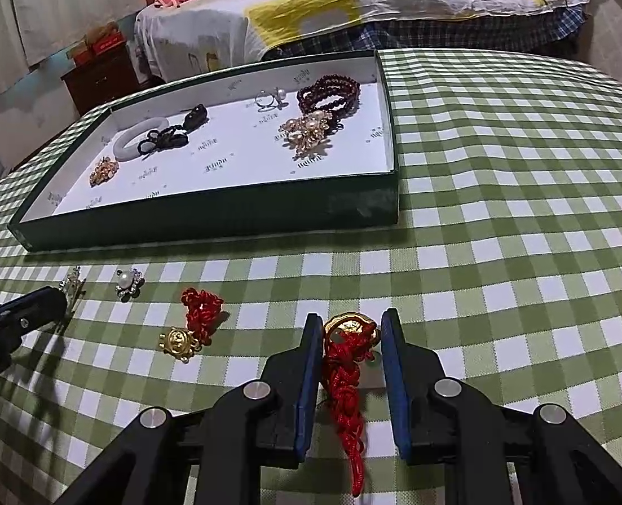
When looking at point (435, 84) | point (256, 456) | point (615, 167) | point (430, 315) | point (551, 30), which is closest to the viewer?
point (256, 456)

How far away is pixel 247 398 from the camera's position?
7.8 cm

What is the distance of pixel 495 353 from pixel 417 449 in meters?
0.081

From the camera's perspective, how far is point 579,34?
3.097 ft

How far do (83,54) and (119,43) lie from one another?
0.279 m

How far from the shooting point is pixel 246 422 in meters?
0.070

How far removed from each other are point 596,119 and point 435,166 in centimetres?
19.3

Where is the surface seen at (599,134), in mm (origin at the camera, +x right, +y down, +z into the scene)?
(243, -100, 206)

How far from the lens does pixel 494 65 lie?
1.156ft

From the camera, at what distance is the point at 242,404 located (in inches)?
2.96

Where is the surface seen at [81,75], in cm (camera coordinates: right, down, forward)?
(-145.8, -104.7, 157.3)

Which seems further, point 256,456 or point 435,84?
point 435,84

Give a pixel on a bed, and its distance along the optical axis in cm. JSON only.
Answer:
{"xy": [376, 1], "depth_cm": 53.8}

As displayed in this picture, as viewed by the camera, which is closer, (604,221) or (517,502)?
(517,502)

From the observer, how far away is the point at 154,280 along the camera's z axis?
19.1 cm

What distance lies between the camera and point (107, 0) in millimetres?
1535

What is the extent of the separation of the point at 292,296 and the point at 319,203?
49mm

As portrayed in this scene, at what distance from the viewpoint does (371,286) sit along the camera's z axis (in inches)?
6.35
